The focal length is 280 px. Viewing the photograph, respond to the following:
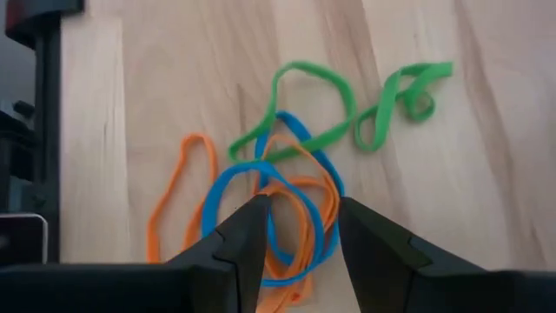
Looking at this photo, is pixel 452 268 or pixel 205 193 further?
pixel 205 193

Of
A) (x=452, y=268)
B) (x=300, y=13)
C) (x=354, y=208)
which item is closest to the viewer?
(x=452, y=268)

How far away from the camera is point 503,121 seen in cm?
12.5

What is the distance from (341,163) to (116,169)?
0.122 metres

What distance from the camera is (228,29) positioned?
0.158m

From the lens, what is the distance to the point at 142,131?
0.157 metres

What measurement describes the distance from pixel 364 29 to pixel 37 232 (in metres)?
0.197

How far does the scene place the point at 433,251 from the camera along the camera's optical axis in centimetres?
6.5

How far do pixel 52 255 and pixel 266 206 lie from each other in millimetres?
132

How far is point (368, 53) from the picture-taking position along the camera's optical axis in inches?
5.56

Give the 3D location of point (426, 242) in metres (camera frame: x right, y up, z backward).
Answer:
(0.037, -0.021, -0.070)

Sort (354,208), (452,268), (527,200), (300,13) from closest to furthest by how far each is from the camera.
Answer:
(452,268), (354,208), (527,200), (300,13)

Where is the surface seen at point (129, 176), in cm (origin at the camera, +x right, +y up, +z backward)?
(-8.2, -1.0, -15.4)

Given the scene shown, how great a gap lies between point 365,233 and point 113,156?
0.468ft

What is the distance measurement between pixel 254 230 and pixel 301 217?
0.058 metres

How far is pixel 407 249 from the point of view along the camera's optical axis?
6.6 cm

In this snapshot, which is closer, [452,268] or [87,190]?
[452,268]

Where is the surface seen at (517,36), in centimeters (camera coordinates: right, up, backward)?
(11.1, 5.6, -13.0)

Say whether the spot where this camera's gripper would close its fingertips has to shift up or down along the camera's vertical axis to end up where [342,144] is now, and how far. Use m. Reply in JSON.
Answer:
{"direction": "up", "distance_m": 0.025}

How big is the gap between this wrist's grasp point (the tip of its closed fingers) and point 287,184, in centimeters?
2.6

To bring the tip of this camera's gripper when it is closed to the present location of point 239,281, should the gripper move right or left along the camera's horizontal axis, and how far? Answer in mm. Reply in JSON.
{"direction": "left", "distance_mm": 19}

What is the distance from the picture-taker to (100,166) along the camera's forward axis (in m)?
0.158

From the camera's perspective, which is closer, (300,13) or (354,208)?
(354,208)

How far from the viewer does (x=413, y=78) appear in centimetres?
13.4

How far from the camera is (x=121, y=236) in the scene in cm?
14.9

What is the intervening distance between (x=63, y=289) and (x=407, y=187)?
0.414 ft

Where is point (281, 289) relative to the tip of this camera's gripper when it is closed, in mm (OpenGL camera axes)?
(-9, -40, -16)
